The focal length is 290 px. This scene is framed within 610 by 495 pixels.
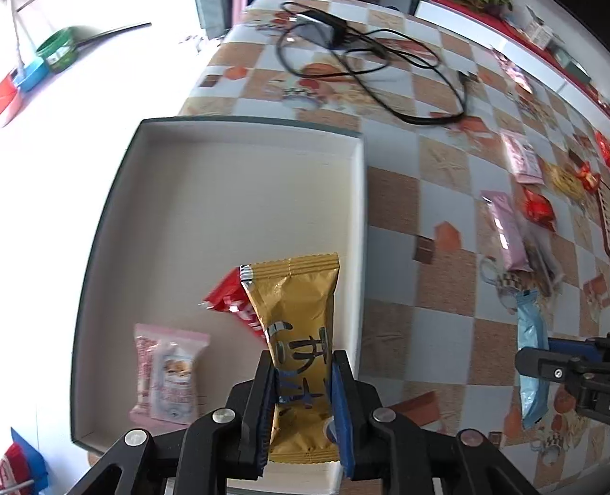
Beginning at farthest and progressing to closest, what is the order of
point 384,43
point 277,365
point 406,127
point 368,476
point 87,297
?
point 384,43 → point 406,127 → point 87,297 → point 277,365 → point 368,476

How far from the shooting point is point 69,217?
249 millimetres

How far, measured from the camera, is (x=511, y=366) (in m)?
0.233

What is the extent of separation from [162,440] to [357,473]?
0.188ft

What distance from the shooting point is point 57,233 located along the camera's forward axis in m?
0.241

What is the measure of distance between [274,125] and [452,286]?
227 millimetres

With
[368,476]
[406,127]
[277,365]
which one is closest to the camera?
[368,476]

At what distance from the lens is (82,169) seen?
0.273m

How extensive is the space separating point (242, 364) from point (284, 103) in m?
0.278

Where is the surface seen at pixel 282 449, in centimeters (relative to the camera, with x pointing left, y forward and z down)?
(0.9, 9.3, 7.8)

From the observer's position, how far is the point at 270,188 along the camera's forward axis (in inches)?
10.54

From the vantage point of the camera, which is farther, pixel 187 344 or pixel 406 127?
pixel 406 127

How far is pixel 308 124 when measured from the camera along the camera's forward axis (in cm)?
25.9

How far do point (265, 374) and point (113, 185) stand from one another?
229mm

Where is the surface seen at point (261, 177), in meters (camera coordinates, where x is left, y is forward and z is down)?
(0.041, 0.271, -0.067)

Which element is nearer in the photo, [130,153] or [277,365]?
[277,365]

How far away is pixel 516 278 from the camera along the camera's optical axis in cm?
26.6

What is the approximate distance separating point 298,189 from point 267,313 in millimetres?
184

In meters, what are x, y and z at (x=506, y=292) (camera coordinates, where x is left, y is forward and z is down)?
(-0.220, 0.260, 0.041)

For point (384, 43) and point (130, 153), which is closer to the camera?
point (130, 153)

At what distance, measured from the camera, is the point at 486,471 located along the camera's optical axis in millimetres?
46

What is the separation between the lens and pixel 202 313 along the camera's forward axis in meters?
0.225

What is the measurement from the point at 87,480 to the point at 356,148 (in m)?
0.296
